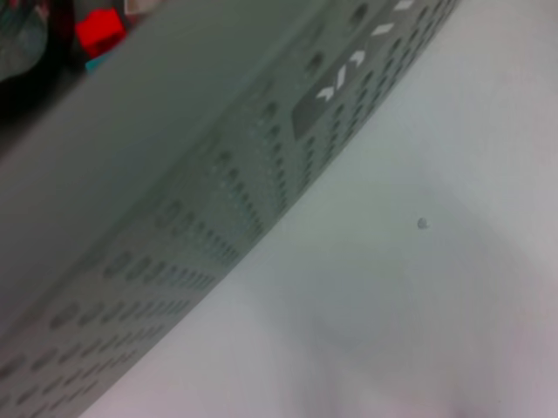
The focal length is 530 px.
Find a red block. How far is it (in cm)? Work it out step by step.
Position in the image: (101, 30)
Opposite edges: (80, 41), (120, 21)
Apparent span = sqrt((120 - 80)^2 + (41 - 21)^2) = 45 px
True span ≈ 1.6 cm
Distance = focal length * true span / apparent span = 530 * 1.6 / 45 = 18.8 cm
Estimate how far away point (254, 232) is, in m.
0.159
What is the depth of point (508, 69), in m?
0.202
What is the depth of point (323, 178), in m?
0.199
